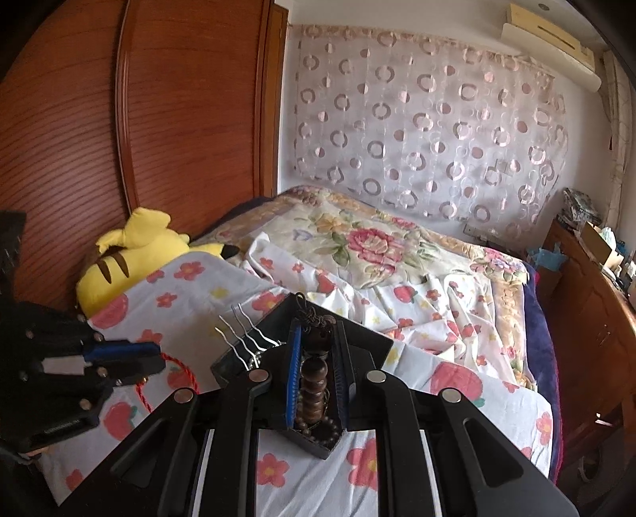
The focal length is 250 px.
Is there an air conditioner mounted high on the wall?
Yes
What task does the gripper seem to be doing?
Handling a beaded item at a black box
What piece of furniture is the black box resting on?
A bed with floral bedding
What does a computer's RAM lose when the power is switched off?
The data stored in it
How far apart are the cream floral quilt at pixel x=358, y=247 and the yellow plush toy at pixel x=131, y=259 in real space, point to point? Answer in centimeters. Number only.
82
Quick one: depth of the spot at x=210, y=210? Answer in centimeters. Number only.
102
